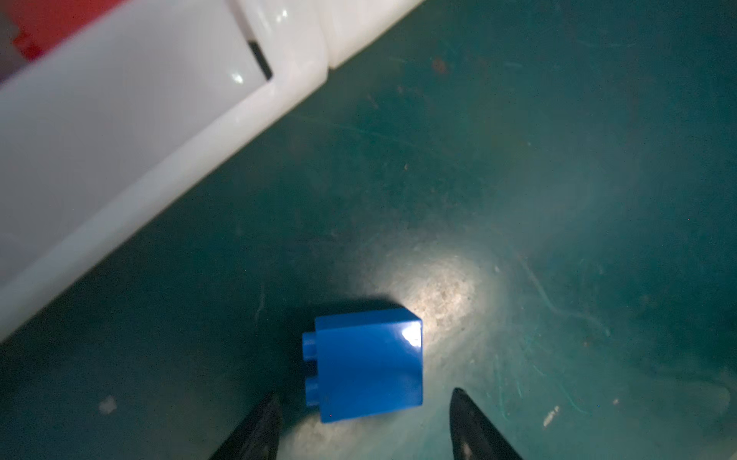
* **remaining stroke from the fingertips to the blue lego at (364, 347):** 0.005 m.
* **sideways alignment to the blue lego at (364, 347):** Right by 0.001 m.
* **Tool tip up/down in camera frame to the blue lego at (364, 347):** Up.
